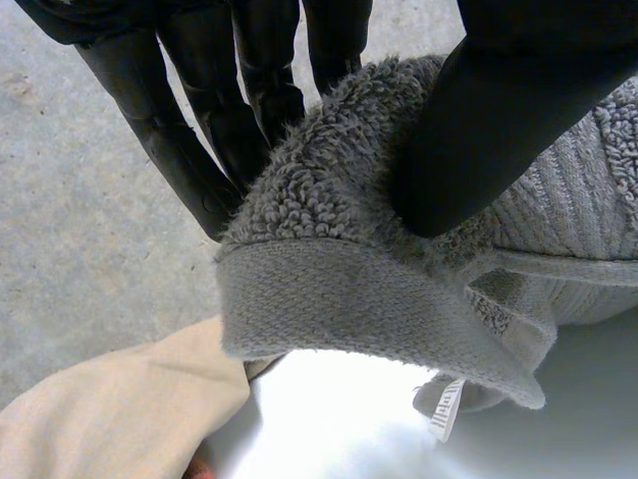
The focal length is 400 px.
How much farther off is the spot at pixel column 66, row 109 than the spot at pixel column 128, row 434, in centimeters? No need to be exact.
26 cm.
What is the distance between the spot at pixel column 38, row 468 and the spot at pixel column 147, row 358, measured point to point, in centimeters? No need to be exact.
9 cm.
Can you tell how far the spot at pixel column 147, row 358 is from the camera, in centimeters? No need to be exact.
30 cm.
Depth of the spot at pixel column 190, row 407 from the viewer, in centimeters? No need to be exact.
28 cm.
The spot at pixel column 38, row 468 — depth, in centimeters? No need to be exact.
23 cm.
